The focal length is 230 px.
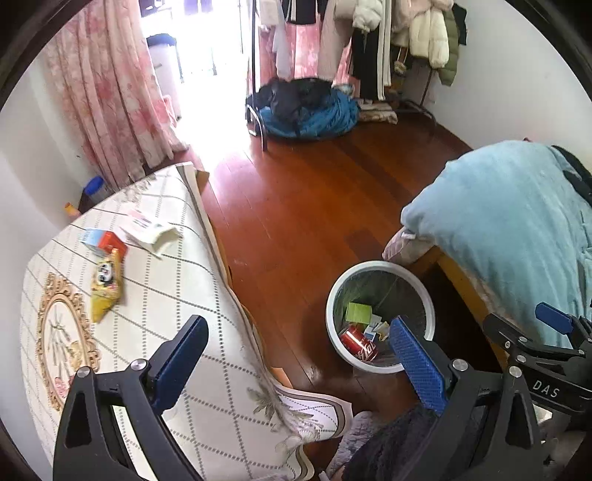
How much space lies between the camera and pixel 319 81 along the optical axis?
0.996 m

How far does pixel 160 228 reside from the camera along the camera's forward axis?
0.281 meters

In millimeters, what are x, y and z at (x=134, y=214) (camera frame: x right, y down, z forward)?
(-265, -59, 295)

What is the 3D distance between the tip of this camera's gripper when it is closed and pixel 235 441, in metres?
0.190

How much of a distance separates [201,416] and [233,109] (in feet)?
6.122

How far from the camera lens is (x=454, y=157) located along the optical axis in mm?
1242

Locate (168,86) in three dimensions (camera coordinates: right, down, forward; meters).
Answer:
(-0.970, -1.241, 1.156)

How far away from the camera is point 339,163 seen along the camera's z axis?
3.549ft

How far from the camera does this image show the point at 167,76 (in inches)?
43.09

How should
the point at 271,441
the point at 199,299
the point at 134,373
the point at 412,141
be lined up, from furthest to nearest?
1. the point at 412,141
2. the point at 199,299
3. the point at 271,441
4. the point at 134,373

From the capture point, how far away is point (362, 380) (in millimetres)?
580

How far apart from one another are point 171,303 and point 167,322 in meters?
0.027

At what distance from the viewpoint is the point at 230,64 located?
1860mm

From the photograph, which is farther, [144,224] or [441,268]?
[441,268]

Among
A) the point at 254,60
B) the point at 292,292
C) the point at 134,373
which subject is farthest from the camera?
the point at 254,60

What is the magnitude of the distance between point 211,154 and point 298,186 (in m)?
0.569

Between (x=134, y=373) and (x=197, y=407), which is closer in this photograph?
(x=134, y=373)

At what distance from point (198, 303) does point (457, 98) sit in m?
2.007

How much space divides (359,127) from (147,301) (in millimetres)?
1527

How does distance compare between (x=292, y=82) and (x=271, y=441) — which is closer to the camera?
(x=271, y=441)

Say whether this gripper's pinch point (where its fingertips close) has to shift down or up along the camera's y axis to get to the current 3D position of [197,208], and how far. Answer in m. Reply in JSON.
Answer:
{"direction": "up", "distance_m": 0.115}

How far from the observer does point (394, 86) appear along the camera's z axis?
4.564 ft

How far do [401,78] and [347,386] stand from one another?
2142 millimetres

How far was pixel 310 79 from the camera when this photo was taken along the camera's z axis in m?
1.034

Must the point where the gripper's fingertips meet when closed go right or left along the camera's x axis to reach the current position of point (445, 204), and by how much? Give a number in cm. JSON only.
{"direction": "right", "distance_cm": 24.0}

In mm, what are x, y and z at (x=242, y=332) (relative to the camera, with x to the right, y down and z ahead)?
(-72, 107, 280)

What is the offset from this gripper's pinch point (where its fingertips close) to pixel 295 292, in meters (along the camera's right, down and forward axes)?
(-0.007, 0.098, 0.596)
